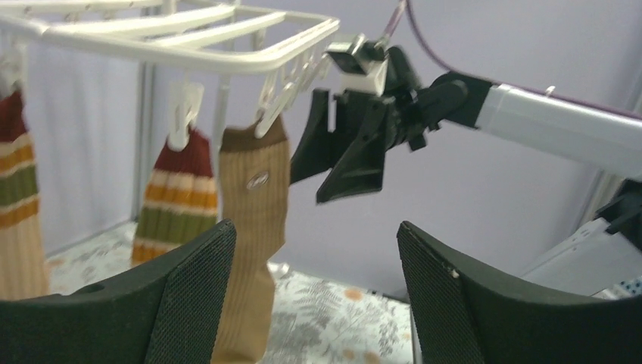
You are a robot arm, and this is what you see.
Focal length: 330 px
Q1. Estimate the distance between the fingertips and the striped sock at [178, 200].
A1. Around 0.165 m

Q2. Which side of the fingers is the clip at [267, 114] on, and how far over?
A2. Left 0.050 m

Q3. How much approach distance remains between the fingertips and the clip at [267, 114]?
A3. Around 0.165 m

